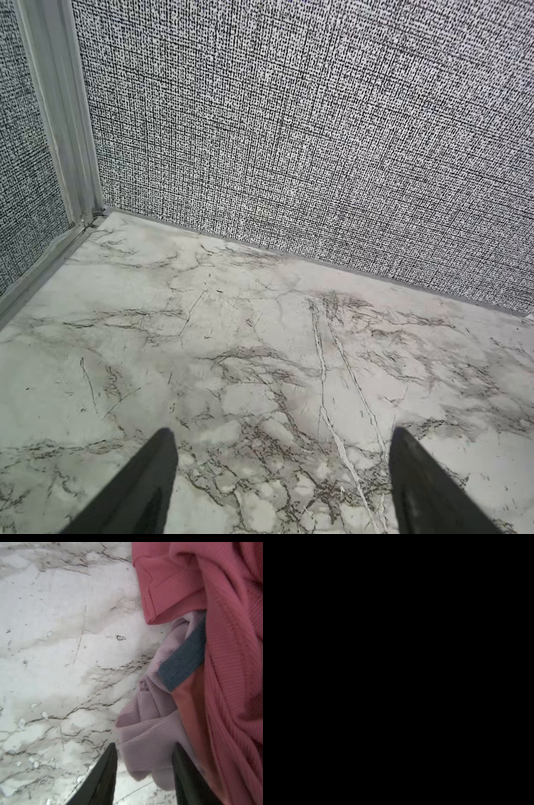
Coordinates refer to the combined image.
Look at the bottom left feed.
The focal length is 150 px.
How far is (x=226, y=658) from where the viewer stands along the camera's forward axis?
0.074 m

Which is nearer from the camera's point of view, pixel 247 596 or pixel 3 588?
pixel 247 596

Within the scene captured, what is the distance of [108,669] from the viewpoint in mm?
136

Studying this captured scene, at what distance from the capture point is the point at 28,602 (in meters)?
0.145

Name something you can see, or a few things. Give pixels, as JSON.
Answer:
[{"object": "pale pink cloth", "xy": [147, 719]}]

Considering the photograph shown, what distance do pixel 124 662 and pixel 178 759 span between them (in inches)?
3.32

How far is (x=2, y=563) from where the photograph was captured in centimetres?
15.0

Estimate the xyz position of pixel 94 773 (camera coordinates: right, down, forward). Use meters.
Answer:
(-0.017, 0.044, 0.073)

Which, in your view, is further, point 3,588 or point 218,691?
point 3,588

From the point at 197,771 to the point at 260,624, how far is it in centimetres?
7.8

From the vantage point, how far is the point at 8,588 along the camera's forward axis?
0.147 m

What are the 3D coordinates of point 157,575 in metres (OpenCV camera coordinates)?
(0.022, -0.077, 0.119)

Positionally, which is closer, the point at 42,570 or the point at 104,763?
the point at 104,763

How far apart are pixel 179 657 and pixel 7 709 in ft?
0.478

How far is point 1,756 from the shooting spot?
0.132m

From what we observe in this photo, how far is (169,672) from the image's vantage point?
0.296ft

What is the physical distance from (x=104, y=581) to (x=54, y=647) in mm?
75

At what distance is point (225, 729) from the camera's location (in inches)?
2.86
